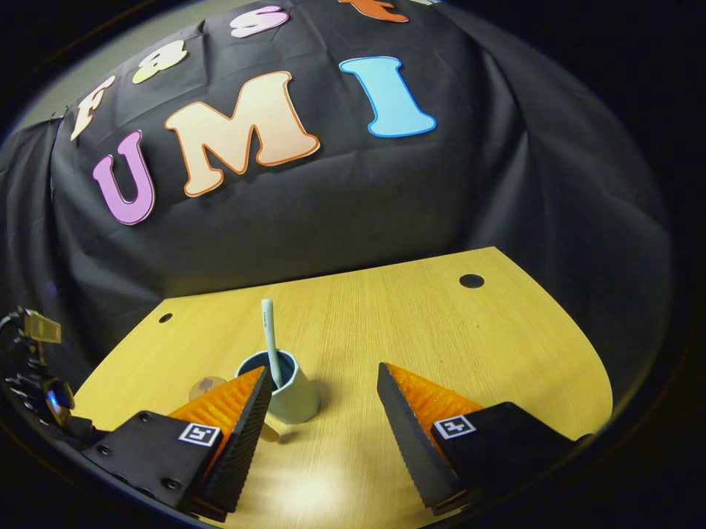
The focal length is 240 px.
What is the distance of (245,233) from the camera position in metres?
0.563

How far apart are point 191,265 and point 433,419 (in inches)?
28.47

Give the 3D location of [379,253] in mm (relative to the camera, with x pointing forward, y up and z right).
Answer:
(616, 32, 71)

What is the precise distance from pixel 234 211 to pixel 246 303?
0.888ft

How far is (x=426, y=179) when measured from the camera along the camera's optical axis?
53.0 cm

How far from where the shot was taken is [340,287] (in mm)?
548

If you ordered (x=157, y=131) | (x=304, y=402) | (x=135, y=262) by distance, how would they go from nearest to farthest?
(x=304, y=402), (x=157, y=131), (x=135, y=262)

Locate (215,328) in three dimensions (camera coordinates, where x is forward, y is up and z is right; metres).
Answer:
(0.462, -0.171, -0.317)

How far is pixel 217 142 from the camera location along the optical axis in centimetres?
43.9

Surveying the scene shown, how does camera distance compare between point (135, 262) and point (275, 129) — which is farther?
point (135, 262)

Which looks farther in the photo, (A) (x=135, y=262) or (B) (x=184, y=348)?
(A) (x=135, y=262)

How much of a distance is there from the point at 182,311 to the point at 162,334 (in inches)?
4.83

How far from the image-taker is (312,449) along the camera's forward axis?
0.192m

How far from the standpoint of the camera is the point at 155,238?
517 mm

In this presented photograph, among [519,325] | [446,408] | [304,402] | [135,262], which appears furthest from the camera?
[135,262]

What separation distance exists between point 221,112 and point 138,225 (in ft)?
1.474

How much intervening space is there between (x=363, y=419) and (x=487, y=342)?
216 millimetres

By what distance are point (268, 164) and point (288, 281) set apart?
360mm

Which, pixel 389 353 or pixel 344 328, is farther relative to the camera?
pixel 344 328

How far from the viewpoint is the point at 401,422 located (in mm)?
88

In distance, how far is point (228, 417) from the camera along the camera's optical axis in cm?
7.3

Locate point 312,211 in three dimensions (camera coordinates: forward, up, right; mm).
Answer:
(554, 146, -97)

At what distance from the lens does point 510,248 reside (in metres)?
0.612
